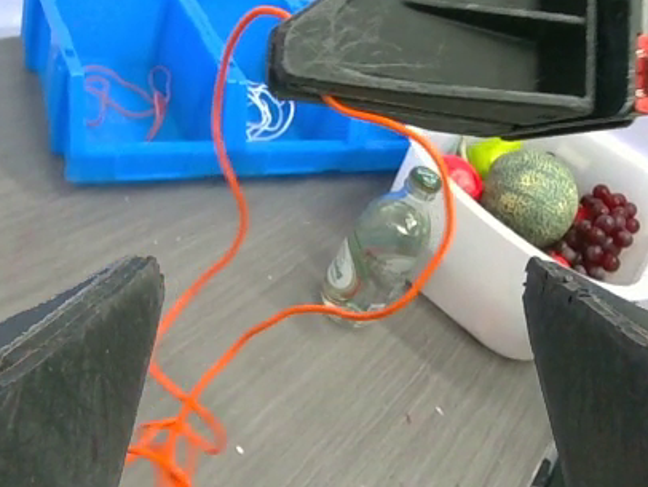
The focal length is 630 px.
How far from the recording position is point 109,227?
55.9cm

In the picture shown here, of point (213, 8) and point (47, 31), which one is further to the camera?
point (213, 8)

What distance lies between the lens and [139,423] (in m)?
0.450

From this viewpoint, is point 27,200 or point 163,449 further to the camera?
point 27,200

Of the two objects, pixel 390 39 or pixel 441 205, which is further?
pixel 441 205

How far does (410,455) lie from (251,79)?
0.513 meters

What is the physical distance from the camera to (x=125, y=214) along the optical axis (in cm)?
57.6

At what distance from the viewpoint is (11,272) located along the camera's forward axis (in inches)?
19.40

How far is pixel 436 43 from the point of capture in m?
0.146

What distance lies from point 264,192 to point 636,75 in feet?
1.777

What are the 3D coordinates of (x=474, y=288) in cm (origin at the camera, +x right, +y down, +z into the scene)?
(14.1, 4.1, 58.4)

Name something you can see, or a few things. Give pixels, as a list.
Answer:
- clear plastic bottle (387, 245)

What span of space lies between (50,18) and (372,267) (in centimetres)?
36.0

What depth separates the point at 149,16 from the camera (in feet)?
2.296

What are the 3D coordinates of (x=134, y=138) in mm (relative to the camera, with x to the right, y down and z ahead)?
(-194, -109, 647)

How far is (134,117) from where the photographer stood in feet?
2.196

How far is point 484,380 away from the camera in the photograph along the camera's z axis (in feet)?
1.967

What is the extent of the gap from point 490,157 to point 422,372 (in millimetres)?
324
